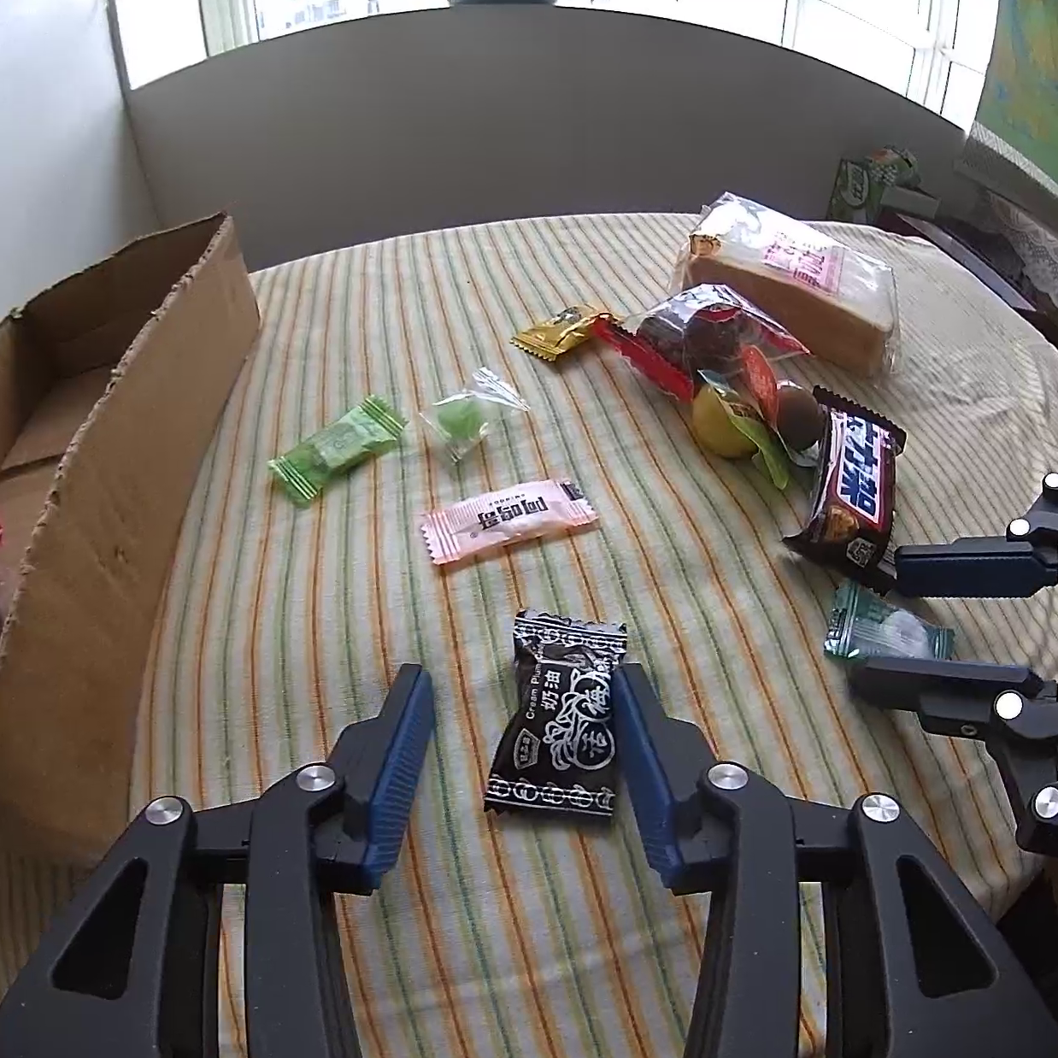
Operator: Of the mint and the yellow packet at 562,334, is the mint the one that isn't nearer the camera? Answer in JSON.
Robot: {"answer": "no"}
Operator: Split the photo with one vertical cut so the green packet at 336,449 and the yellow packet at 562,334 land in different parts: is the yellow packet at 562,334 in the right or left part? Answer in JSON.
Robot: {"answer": "right"}
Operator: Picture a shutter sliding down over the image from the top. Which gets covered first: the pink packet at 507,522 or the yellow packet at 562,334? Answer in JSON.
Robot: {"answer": "the yellow packet"}
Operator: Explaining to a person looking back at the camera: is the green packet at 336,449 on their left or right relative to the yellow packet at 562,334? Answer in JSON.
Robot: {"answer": "right"}
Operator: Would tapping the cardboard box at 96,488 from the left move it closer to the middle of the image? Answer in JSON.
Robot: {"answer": "yes"}
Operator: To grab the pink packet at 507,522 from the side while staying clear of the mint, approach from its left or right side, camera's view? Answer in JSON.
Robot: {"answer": "left"}
